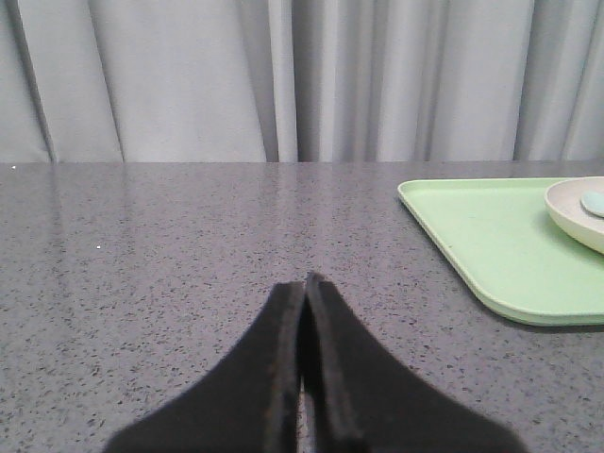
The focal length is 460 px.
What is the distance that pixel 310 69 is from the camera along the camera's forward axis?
62.8cm

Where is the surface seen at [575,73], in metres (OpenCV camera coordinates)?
(0.365, -0.178, 0.626)

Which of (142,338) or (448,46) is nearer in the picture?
(142,338)

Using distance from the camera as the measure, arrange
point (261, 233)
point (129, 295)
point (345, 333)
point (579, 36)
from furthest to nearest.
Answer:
point (579, 36) > point (261, 233) > point (129, 295) > point (345, 333)

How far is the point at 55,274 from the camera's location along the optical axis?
0.34m

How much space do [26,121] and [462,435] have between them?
0.69 m

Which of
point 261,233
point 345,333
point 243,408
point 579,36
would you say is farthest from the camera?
point 579,36

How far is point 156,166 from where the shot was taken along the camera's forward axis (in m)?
0.62

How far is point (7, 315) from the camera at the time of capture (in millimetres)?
290

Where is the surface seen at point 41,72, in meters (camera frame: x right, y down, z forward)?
(-0.329, -0.168, 0.587)

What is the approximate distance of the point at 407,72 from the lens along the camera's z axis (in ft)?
2.02

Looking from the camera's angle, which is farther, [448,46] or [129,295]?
[448,46]

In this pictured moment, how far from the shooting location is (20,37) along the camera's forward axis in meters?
0.58

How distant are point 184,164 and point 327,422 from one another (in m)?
0.59

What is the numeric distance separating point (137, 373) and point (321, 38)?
1.597ft

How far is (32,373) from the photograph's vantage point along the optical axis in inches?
9.48

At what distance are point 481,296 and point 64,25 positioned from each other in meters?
0.56

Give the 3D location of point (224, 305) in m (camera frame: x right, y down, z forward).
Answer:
(-0.051, 0.065, 0.300)

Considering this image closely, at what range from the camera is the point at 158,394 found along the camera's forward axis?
22.6 cm

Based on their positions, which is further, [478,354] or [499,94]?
[499,94]

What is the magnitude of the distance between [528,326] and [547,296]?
0.04 m

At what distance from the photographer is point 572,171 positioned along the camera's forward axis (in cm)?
61.1

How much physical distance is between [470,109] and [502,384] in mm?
486
